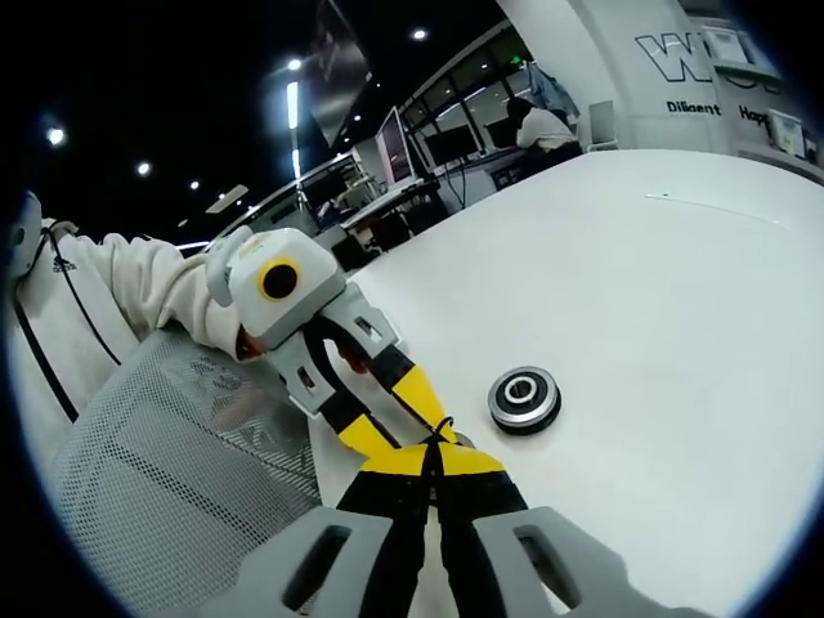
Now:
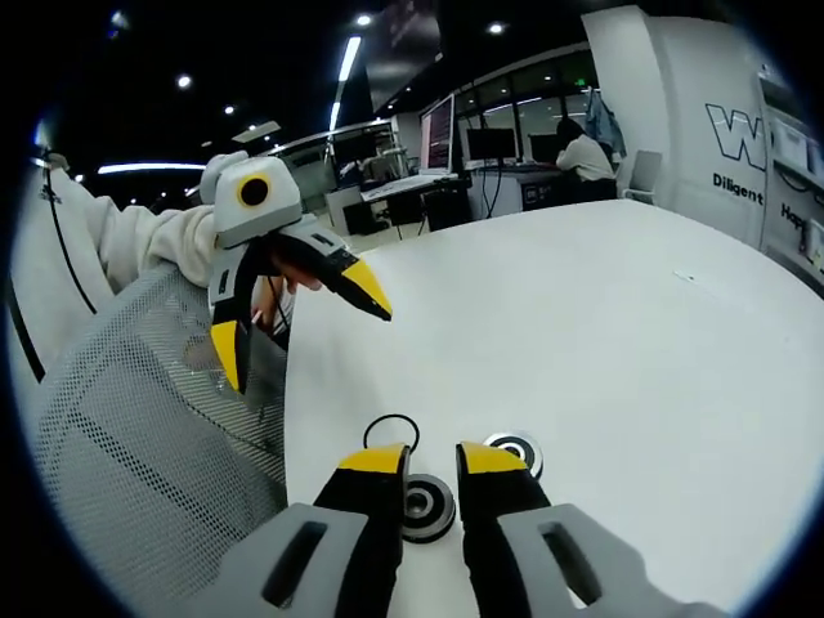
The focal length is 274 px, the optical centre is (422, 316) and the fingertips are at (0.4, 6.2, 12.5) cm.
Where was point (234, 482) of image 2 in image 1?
[276, 503]
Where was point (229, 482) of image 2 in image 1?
[271, 503]
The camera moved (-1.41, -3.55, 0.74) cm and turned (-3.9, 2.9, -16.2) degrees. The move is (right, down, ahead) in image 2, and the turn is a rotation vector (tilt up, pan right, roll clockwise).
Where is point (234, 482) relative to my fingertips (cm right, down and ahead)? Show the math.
In image 1: (276, 503)
Lens distortion: too large to triangulate
Depth: about 14.3 cm
Right of the camera: about -14.3 cm
Down from the camera: about 12.7 cm
Offset = (right, down, depth) - fingertips = (-14.3, 12.7, 14.3) - (0.4, 6.2, 12.5) = (-14.7, 6.5, 1.8) cm
Would the fingertips close on that exact spot? no
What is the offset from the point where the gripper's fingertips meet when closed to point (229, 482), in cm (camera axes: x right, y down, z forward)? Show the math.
In image 1: (271, 503)
Lens distortion: too large to triangulate
Depth: about 13.9 cm
Right of the camera: about -14.5 cm
Down from the camera: about 12.5 cm
Offset = (right, down, depth) - fingertips = (-14.5, 12.5, 13.9) - (0.4, 6.2, 12.5) = (-14.9, 6.3, 1.4) cm
Would the fingertips close on that exact spot? no
